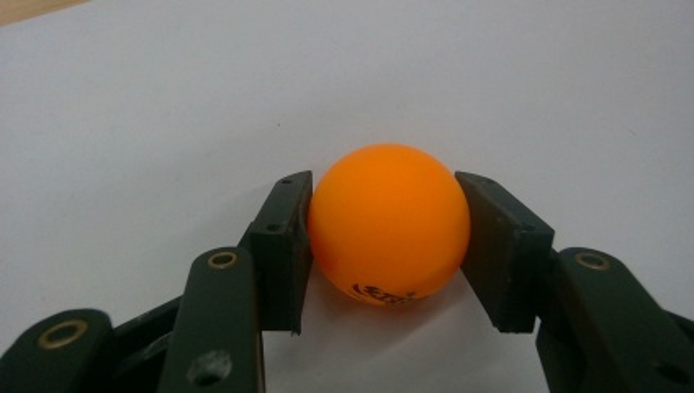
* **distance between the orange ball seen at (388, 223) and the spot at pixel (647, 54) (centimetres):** 16.7
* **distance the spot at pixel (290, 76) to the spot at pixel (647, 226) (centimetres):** 14.0
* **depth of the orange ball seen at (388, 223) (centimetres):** 7.0
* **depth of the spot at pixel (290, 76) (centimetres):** 14.8
